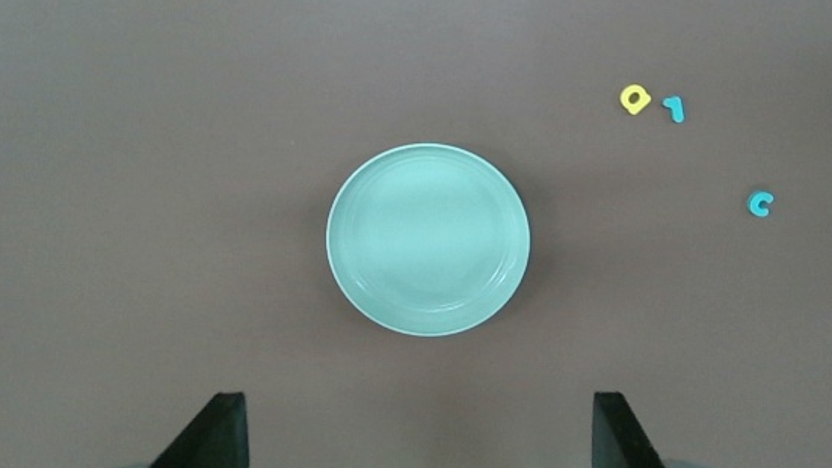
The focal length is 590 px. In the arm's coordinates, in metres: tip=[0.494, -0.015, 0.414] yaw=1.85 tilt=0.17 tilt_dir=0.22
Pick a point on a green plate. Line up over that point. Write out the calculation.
Green plate: at (429, 240)
Going straight down, the gripper lands at: (452, 137)
Error right in the image ≈ -0.024 m
Error up in the image ≈ -0.103 m
Image right, in the arm's axes = (cos(yaw), sin(yaw)) = (cos(1.85), sin(1.85)) = (-0.276, 0.961)
Image up, in the arm's axes = (-sin(yaw), cos(yaw)) = (-0.961, -0.276)
Move = error right × image right + error up × image up = -0.024 × (-0.276, 0.961) + (-0.103) × (-0.961, -0.276) = (0.106, 0.005) m
New position = tip + move = (0.494, -0.015) + (0.106, 0.005) = (0.600, -0.010) m
Length of the move = √(0.106² + 0.005²) = 0.106 m
Already lined up (within 0.02 m)? 0.106 ≥ 0.02, so no
